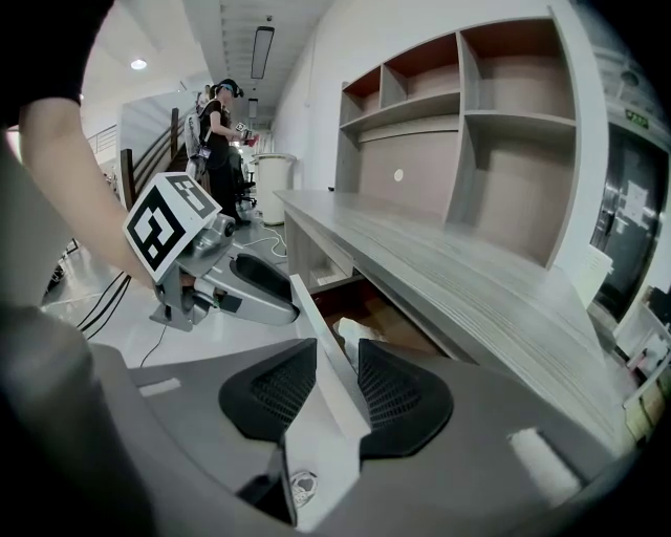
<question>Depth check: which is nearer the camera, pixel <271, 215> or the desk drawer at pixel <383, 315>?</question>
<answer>desk drawer at pixel <383, 315></answer>
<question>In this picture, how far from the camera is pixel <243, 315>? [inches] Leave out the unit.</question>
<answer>5.4</answer>
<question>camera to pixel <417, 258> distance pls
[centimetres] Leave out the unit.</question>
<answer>13.4</answer>
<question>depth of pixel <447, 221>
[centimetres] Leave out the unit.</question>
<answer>33.8</answer>
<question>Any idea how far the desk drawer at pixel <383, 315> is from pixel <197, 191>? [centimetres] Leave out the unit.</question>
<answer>29.6</answer>
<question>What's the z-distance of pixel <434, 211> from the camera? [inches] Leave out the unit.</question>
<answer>18.6</answer>
